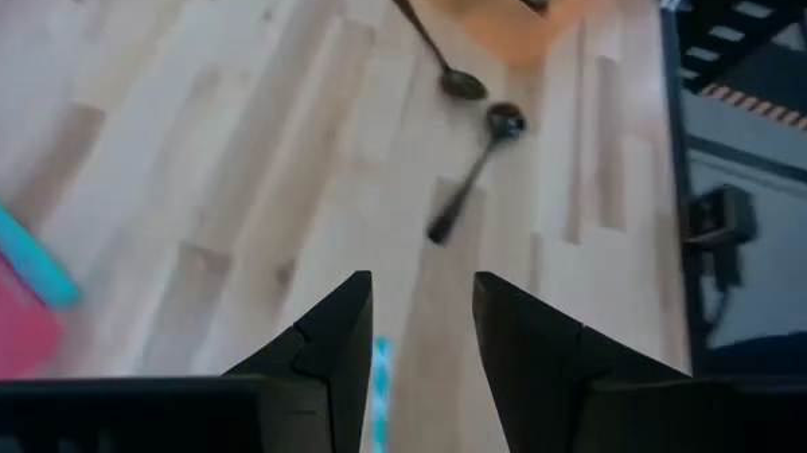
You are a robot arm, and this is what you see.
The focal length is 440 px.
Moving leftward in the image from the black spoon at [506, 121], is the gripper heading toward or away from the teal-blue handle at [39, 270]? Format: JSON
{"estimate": "toward"}
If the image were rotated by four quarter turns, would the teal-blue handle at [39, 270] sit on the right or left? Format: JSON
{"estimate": "left"}
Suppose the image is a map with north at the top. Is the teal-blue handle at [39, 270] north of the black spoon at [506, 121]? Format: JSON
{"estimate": "no"}
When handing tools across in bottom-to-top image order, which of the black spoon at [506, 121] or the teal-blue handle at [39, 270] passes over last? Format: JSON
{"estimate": "the black spoon"}
